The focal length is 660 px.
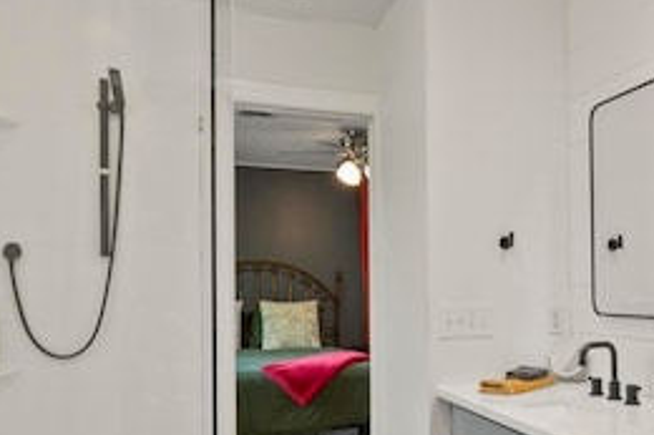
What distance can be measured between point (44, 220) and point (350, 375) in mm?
3258

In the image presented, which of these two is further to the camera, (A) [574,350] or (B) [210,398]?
(A) [574,350]

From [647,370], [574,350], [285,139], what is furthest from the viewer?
[285,139]

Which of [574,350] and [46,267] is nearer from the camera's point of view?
[46,267]

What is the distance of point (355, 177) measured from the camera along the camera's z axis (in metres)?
5.33

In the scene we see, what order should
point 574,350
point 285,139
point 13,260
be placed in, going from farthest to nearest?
point 285,139
point 574,350
point 13,260

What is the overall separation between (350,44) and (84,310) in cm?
179

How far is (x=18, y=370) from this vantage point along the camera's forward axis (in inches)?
66.4

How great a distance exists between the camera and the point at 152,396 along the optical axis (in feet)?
6.86

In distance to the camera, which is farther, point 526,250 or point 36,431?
point 526,250

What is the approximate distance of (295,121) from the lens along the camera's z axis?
5355 mm

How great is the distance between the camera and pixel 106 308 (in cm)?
195

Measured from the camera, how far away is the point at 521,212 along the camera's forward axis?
2.48 meters

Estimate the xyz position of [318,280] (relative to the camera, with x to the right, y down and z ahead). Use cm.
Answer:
(-1, 66, 701)

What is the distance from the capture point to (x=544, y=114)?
99.4 inches

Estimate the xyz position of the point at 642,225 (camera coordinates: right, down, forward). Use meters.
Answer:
(1.03, 0.02, 1.99)

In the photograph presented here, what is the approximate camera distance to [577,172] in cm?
244

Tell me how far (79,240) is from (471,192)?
128 centimetres

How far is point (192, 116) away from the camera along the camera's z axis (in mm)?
2099

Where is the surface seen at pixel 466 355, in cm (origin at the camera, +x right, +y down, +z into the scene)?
(53, 52, 239)

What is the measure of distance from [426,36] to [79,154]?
4.12 feet

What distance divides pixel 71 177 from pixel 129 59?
0.38 m

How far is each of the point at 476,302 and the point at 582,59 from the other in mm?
1032
